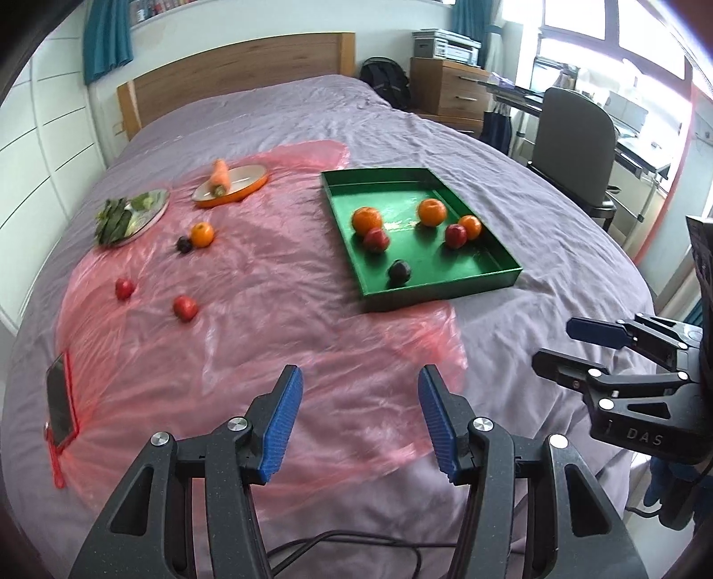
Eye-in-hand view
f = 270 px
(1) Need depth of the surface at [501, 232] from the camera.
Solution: Approximately 39.9 centimeters.
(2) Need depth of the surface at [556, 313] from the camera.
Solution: Approximately 28.2 centimeters.
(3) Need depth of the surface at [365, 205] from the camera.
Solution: Approximately 43.4 centimeters.
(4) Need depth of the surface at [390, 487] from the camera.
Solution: Approximately 18.2 centimeters.
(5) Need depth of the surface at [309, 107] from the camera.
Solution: Approximately 100.2 centimeters.
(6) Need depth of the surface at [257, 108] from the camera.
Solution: Approximately 98.9 centimeters.
